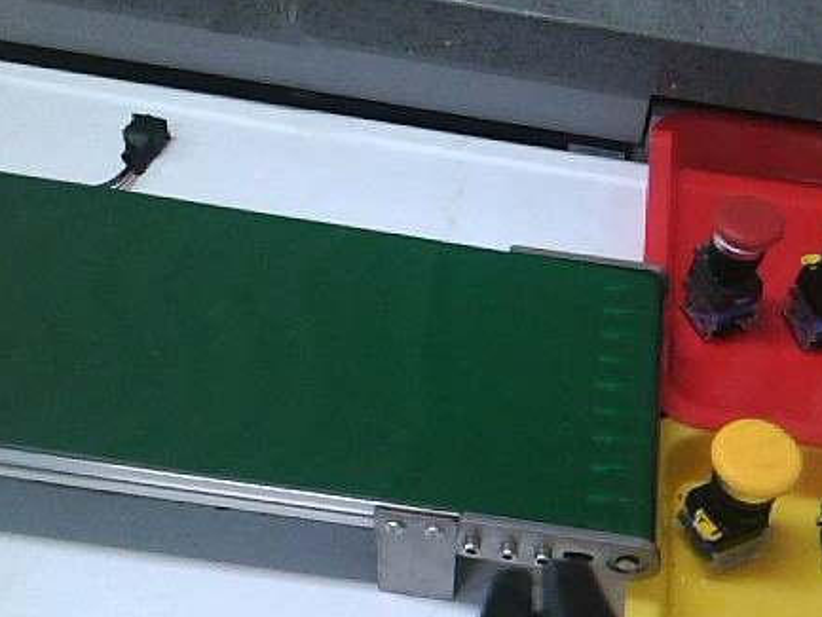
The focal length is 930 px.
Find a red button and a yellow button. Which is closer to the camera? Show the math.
Red button: at (747, 221), depth ~ 47.0 cm
Yellow button: at (756, 454), depth ~ 38.3 cm
Compare the depths: 38.3 < 47.0
Closer: yellow button
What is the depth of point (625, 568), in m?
0.369
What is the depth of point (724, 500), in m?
0.394
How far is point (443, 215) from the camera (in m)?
0.567
